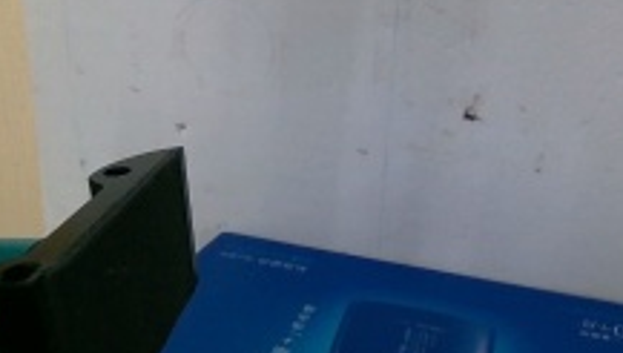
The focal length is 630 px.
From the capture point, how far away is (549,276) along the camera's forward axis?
31.0 centimetres

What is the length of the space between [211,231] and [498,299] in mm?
164

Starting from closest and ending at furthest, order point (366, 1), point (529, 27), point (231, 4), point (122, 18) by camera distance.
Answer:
1. point (529, 27)
2. point (366, 1)
3. point (231, 4)
4. point (122, 18)

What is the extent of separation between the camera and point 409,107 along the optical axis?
0.305 m

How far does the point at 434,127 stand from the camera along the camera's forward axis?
305 mm

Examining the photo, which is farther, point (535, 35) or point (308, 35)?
point (308, 35)

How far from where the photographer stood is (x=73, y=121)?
1.214ft

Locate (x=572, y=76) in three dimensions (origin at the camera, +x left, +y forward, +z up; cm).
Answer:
(-12.2, 27.7, 4.7)

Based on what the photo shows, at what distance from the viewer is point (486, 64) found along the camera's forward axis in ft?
0.944

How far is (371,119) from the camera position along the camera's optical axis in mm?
314

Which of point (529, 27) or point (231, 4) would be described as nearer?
point (529, 27)

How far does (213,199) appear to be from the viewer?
1.171 feet

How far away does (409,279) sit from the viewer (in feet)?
1.038

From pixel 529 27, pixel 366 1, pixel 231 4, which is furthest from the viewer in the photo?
pixel 231 4

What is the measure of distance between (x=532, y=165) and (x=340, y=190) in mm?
100

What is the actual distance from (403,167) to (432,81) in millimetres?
47

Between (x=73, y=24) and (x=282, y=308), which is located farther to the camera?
(x=73, y=24)

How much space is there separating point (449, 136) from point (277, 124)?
9.0 cm

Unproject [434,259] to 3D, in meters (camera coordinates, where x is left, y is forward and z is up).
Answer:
(-0.066, 0.327, -0.044)

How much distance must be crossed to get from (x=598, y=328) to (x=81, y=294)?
0.869 ft

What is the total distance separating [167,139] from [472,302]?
18.5cm

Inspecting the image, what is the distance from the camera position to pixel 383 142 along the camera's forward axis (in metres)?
0.315

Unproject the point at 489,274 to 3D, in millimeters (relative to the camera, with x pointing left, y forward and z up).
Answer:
(-94, 320, -51)
